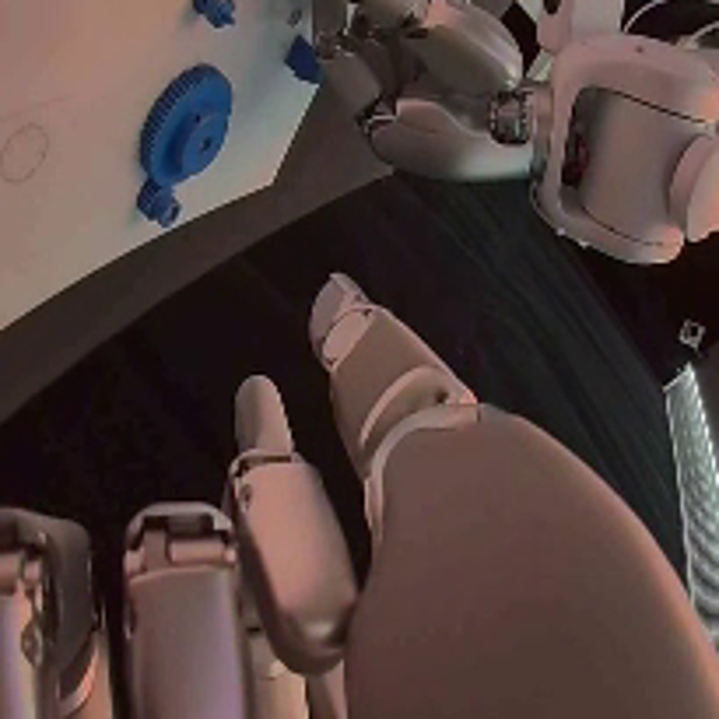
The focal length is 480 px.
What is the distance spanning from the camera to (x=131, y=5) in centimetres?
17.2

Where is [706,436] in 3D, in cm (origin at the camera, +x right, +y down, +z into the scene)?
(187.7, 25.2, 212.3)

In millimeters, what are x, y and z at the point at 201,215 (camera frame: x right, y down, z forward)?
(-121, -92, 356)

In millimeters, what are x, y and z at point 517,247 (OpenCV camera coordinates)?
(688, -416, 2028)

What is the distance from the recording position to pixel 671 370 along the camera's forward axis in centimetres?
262.7

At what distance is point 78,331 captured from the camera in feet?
0.991

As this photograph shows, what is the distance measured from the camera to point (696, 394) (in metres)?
2.417

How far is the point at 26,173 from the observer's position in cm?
17.7

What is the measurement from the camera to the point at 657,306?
2.587 meters

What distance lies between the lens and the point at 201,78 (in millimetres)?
234

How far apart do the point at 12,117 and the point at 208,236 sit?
0.243 m

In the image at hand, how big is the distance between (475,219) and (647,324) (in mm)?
1555

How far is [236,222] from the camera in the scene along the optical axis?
1.407ft

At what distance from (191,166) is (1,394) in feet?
0.536

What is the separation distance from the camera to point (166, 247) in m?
0.346

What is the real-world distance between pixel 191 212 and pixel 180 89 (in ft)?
0.364

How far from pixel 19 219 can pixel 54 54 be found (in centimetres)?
6.7
